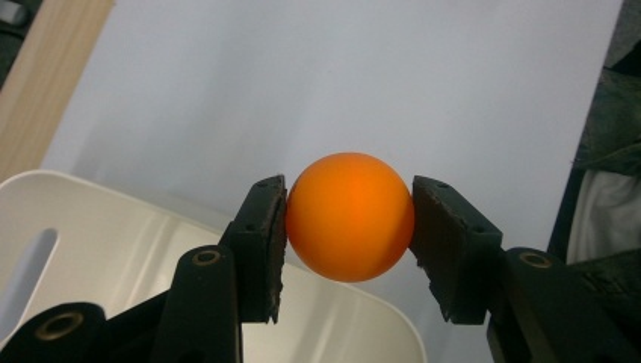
**Question:** From this vantage point, how far off is the orange ball at x=349, y=218? Round it. Answer in a sentence.
**Answer:** The orange ball at x=349, y=218 appears at a camera distance of 0.08 meters.

**Question:** What is the distance between the orange ball at x=349, y=218 and the spot at pixel x=356, y=77, measured point to point? Round it. Reply in plain English.
**Answer:** Straight-line distance, the orange ball at x=349, y=218 to the spot at pixel x=356, y=77: 0.29 meters.

**Question:** I want to know how far the spot at pixel x=330, y=348 is from the camera. Round it. Answer in a sentence.
**Answer:** The range from the camera to the spot at pixel x=330, y=348 is 0.31 meters.

**Question:** Find the distance between the spot at pixel x=159, y=58 and the spot at pixel x=330, y=348. Round it. Answer in a sentence.
**Answer:** distance from the spot at pixel x=159, y=58 to the spot at pixel x=330, y=348 is roughly 0.35 meters

**Question:** Which is the more faraway one, the spot at pixel x=64, y=266 or the spot at pixel x=159, y=58? Answer in a sentence.
**Answer:** Of the spot at pixel x=64, y=266 and the spot at pixel x=159, y=58, the camera is farther from the spot at pixel x=159, y=58.

**Question:** Depth of the spot at pixel x=216, y=238 from the viewer? Round it. Answer in a sentence.
**Answer:** The spot at pixel x=216, y=238 sits 0.32 meters from the camera.

